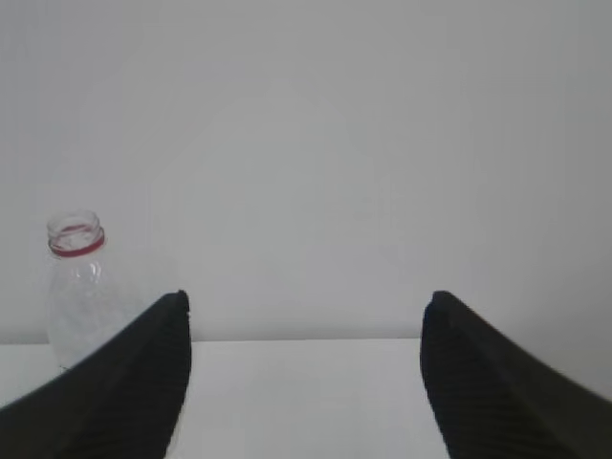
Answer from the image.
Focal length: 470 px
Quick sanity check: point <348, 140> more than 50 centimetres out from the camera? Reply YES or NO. NO
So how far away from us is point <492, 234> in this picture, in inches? It's roughly 17.7 inches from the lens.
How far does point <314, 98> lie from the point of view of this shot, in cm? 38.7 centimetres from the camera.
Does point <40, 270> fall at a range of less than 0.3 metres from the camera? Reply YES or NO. NO
